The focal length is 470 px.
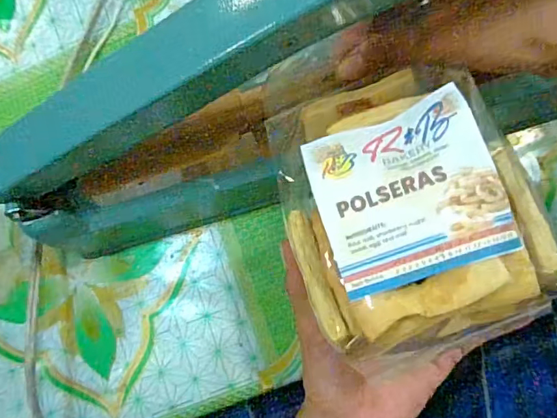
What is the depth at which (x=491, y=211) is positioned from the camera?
172 millimetres

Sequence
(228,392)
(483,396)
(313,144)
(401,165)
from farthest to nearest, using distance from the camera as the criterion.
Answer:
(483,396) → (228,392) → (313,144) → (401,165)

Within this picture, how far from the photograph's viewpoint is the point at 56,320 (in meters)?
0.35

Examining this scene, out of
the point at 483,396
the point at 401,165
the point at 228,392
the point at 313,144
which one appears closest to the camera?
the point at 401,165

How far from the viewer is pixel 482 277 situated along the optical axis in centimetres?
16.7

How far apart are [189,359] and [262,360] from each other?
0.05 meters

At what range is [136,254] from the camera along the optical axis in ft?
1.14

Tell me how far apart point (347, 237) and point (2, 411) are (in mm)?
318

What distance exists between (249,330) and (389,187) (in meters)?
0.19

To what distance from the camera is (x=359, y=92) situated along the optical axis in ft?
0.76

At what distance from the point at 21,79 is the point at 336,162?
1.004 ft

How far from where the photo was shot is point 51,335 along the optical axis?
0.35 meters

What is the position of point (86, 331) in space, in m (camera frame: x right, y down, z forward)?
(-0.142, 0.090, 0.347)

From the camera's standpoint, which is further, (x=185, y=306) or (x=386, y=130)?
(x=185, y=306)

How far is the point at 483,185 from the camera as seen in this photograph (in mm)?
175

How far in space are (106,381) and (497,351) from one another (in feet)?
1.03

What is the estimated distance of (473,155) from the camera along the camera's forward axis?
17.9cm

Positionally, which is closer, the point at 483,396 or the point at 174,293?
the point at 174,293

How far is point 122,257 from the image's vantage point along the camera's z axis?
348 mm

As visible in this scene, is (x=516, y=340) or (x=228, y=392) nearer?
(x=228, y=392)

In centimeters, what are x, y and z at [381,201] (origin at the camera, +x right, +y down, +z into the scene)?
(3.9, -0.3, 18.0)

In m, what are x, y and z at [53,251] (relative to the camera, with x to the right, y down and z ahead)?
(-0.170, 0.032, 0.355)

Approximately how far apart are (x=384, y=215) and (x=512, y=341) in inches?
11.34
